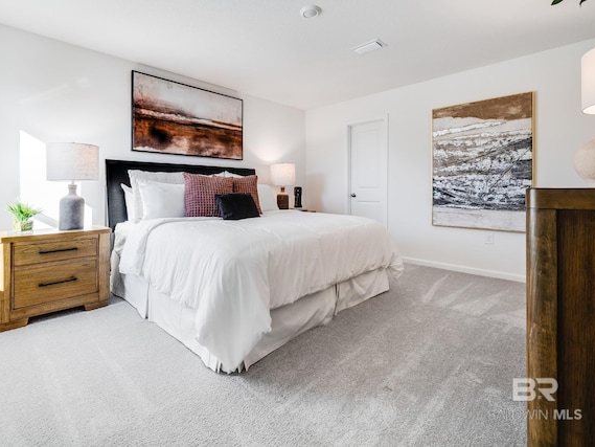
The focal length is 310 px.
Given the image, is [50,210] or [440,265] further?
[440,265]

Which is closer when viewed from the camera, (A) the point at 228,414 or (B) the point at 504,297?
(A) the point at 228,414

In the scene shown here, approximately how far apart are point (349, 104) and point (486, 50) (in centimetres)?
198

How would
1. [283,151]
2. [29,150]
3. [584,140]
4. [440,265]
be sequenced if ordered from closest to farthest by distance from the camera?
[29,150]
[584,140]
[440,265]
[283,151]

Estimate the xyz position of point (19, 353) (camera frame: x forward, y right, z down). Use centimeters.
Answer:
(180, -170, 79)

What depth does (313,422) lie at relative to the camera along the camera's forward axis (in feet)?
4.38

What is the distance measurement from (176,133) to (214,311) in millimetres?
2758

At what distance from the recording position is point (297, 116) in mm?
5311

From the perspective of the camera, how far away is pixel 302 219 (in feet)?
8.72

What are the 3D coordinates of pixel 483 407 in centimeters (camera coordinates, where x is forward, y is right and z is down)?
(146, 85, 85)

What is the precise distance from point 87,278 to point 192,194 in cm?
112

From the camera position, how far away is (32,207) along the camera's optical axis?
105 inches

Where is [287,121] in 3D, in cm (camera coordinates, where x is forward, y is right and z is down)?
(510, -18, -169)

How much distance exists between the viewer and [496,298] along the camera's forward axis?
2947mm

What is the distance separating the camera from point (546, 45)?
3.17 m

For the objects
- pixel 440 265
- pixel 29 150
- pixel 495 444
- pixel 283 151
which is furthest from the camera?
pixel 283 151

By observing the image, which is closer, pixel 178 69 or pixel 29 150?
pixel 29 150

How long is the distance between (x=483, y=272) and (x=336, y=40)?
10.1 feet

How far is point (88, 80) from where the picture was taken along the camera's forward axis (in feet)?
9.67

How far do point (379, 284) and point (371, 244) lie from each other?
1.62 feet

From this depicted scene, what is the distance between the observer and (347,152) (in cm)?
495

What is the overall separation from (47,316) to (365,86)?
4.34 metres

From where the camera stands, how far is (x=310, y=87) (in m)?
4.24
